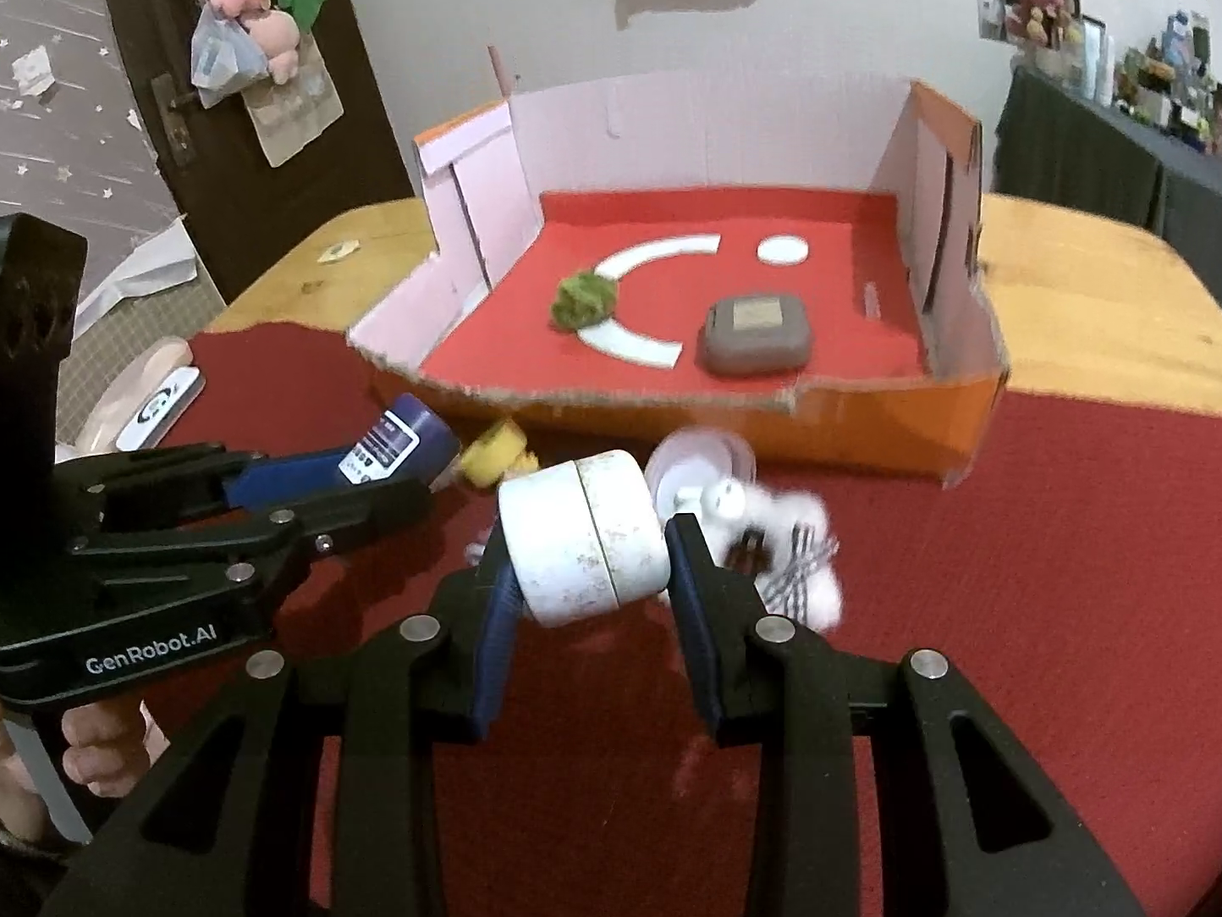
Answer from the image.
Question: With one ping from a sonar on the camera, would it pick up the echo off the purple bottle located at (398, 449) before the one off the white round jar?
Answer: No

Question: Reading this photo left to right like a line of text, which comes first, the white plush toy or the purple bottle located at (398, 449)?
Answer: The purple bottle

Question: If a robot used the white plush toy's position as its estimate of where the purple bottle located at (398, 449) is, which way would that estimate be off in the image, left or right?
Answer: Right

